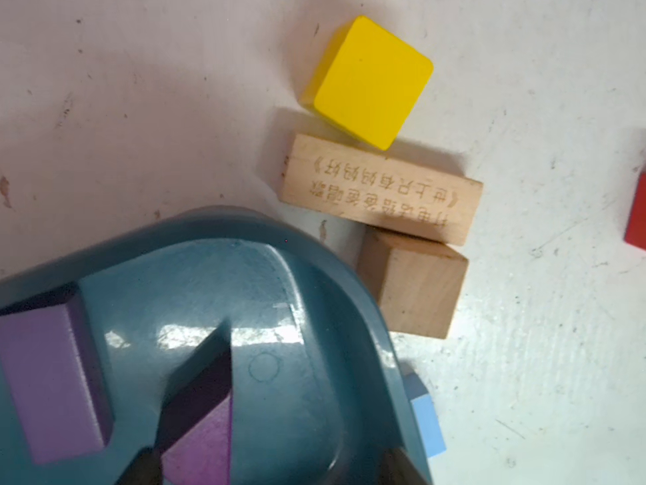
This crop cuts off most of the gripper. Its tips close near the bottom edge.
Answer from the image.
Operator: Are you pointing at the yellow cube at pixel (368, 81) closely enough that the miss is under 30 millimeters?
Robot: No
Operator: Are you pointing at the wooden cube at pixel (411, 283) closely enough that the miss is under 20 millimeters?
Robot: No
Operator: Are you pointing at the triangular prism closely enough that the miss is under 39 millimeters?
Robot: No
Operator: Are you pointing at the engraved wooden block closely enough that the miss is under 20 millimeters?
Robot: No
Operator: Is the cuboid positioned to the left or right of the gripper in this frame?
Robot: left
